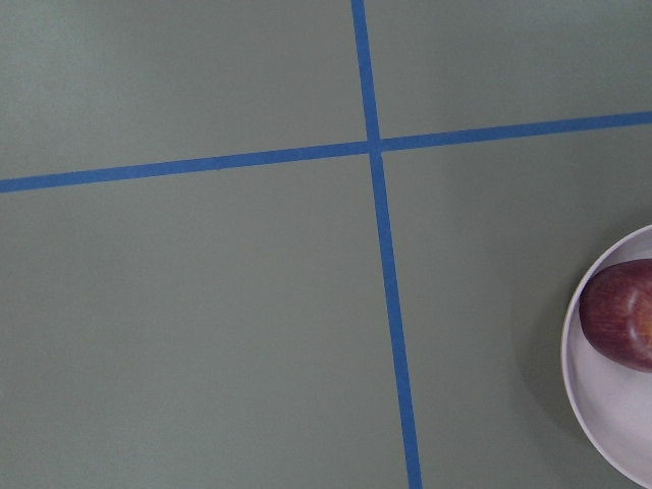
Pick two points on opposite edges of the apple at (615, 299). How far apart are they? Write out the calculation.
Physical size ~ 6.5 cm
Edges: (615, 265), (615, 361)
Size in pixels = 361 - 265 = 96 px
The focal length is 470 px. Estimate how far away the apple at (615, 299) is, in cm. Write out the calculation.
Distance from the camera = focal length * physical size / size in pixels = 470 * 6.5 / 96 = 31.8 cm
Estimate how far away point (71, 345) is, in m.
0.358
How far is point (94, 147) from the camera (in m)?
0.367
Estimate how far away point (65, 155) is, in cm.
36.6
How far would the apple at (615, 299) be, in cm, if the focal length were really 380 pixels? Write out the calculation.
Distance from the camera = focal length * physical size / size in pixels = 380 * 6.5 / 96 = 25.7 cm
